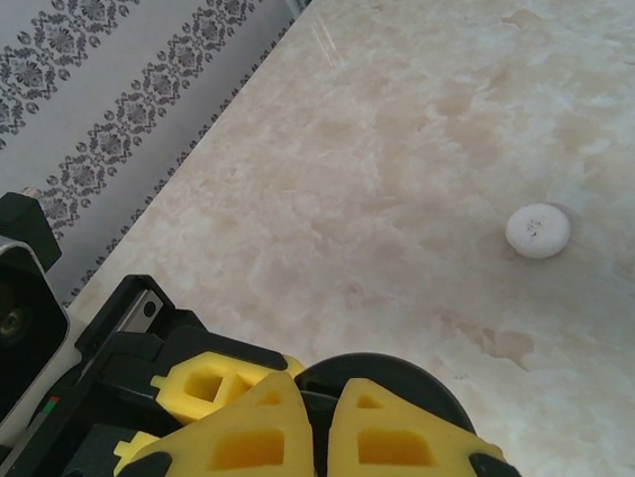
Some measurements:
Question: How far into the scene is pixel 254,434, counting from the camera?
Answer: 0.071 meters

Question: How far into the scene is pixel 257,180, counting from the camera?
Answer: 0.576 meters

Question: How far into the scene is the small white round bud at 538,231, counting from the camera?
Answer: 0.363 meters

Question: How far into the scene is pixel 429,423, counting from the camera?
Answer: 0.072 meters

